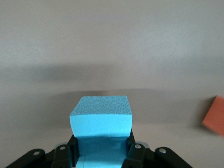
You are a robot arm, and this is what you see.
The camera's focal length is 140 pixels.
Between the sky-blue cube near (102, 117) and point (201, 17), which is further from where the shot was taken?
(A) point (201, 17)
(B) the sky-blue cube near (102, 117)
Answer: A
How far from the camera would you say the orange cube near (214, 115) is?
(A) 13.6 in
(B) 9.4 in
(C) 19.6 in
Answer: B
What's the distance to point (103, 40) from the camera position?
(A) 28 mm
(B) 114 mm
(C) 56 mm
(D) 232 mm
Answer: D
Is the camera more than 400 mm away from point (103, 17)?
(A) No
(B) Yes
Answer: A
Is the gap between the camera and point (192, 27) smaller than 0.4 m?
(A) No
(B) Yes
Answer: B
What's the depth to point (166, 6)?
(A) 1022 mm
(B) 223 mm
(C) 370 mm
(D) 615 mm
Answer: B
